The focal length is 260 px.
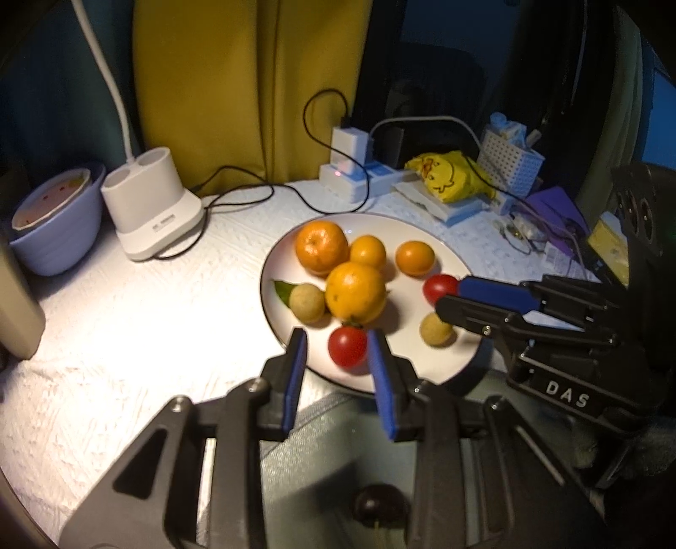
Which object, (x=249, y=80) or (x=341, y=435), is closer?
(x=341, y=435)

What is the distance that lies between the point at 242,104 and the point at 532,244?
0.432 metres

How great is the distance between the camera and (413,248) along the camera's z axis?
217 mm

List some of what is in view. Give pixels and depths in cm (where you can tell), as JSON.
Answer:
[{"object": "leaf", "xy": [284, 291], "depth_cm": 19.3}, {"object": "dark round fruit", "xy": [378, 505]}, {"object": "white plate", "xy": [423, 236], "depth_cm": 24.4}, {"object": "purple bowl", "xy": [55, 219]}]

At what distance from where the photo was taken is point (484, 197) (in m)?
0.351

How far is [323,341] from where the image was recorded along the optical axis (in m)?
0.176

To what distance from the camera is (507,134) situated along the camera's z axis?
31.7 centimetres

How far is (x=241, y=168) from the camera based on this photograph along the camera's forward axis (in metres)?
0.309

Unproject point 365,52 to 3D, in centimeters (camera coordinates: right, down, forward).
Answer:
(4.3, -32.5, 27.9)

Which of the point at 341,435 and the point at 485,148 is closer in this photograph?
the point at 341,435

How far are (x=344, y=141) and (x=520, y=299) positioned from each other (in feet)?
0.875

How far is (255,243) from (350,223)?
0.312ft

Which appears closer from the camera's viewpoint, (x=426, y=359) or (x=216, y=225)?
(x=426, y=359)

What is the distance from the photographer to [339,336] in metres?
0.153

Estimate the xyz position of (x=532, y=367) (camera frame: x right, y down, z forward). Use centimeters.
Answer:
(7.6, 3.7, 7.4)

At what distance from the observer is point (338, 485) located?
110mm

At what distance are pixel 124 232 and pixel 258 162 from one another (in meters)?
0.193

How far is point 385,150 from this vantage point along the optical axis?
0.342 meters
